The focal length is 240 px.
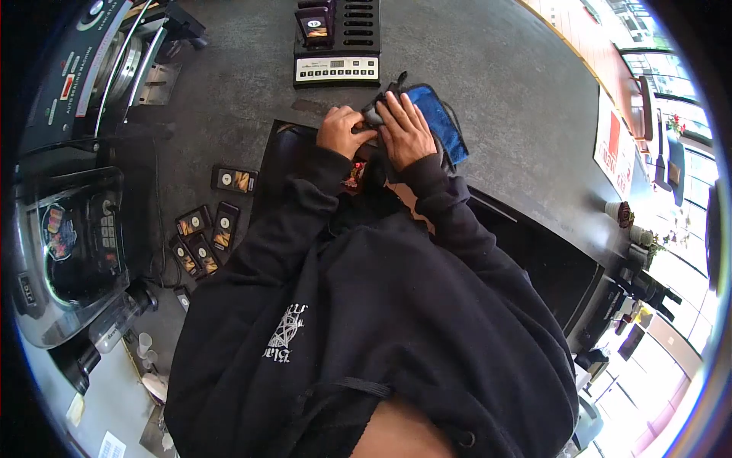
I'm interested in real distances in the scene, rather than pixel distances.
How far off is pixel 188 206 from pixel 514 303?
57.5 centimetres

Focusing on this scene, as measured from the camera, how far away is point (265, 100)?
0.337 metres

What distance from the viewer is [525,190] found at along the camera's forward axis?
42.6 cm

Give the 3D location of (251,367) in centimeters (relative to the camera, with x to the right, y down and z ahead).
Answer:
(-9.8, 11.1, 16.1)

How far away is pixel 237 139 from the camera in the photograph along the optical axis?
1.160 ft

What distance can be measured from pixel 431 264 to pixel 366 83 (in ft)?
1.029

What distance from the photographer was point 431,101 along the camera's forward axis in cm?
35.2

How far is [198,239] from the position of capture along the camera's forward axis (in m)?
0.395

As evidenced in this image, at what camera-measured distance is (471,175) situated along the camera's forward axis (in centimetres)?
41.1

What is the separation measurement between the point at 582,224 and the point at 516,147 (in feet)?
1.223

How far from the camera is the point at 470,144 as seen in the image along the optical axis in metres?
0.391

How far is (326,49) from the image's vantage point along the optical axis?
0.291 m

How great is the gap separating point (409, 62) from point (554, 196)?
456 millimetres

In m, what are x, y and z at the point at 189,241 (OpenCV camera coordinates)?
(-0.373, 0.007, 0.393)

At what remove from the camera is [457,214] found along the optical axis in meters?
0.340

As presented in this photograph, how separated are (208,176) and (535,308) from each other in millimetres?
573

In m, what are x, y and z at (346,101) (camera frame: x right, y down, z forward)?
(-0.032, -0.234, 0.350)

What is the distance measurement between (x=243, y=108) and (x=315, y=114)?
0.140m

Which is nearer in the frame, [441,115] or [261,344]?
[261,344]
